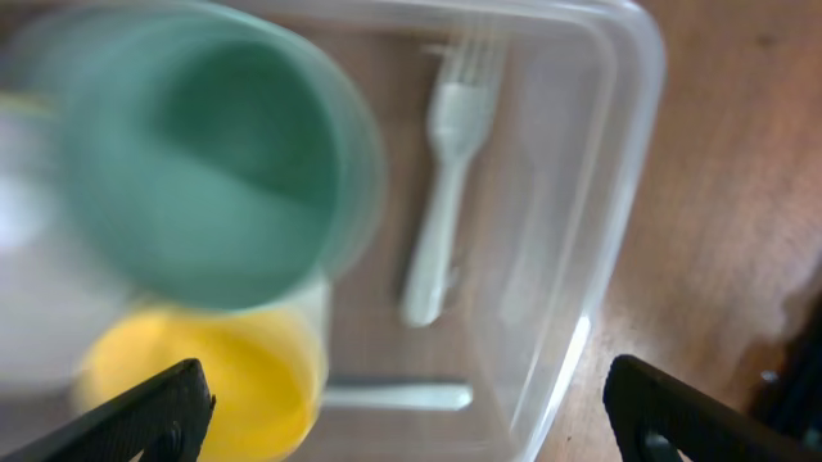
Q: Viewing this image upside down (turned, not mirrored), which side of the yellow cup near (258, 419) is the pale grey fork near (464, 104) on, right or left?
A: left
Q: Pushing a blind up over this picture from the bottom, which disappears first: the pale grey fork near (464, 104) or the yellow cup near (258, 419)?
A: the yellow cup
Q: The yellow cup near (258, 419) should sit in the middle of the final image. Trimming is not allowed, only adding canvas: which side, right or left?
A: left
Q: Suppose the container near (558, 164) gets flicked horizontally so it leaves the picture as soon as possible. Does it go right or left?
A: right
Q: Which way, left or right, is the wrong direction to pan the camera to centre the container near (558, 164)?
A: left
